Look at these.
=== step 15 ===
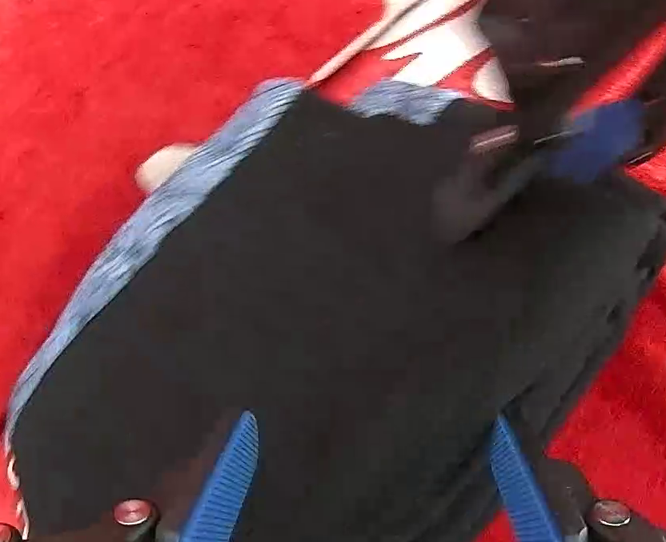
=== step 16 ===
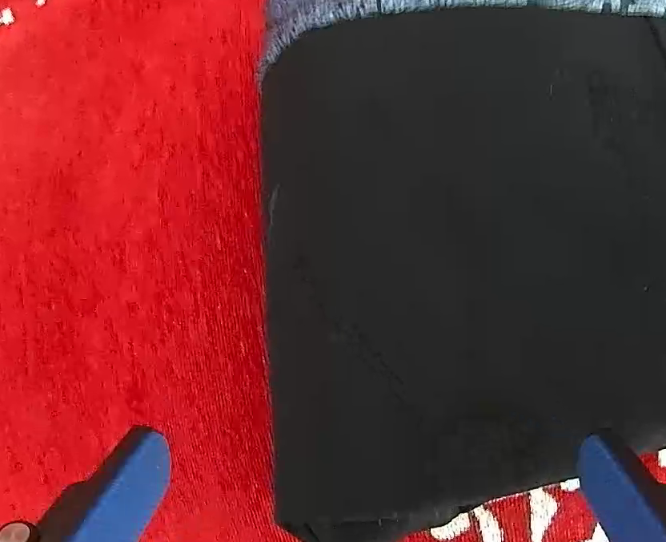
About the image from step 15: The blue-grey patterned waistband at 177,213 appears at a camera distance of 21.7 centimetres.
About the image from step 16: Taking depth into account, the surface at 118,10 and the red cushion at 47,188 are 12.5 centimetres apart.
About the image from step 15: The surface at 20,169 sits 23.3 centimetres from the camera.
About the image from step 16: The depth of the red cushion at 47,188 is 25.3 centimetres.
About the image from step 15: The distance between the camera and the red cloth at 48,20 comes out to 20.1 centimetres.
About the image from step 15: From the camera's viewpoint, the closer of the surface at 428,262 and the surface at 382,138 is the surface at 428,262.
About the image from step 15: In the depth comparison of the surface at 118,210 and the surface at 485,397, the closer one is the surface at 485,397.
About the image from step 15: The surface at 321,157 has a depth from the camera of 20.1 centimetres.
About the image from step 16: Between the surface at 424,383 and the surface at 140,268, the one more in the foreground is the surface at 424,383.
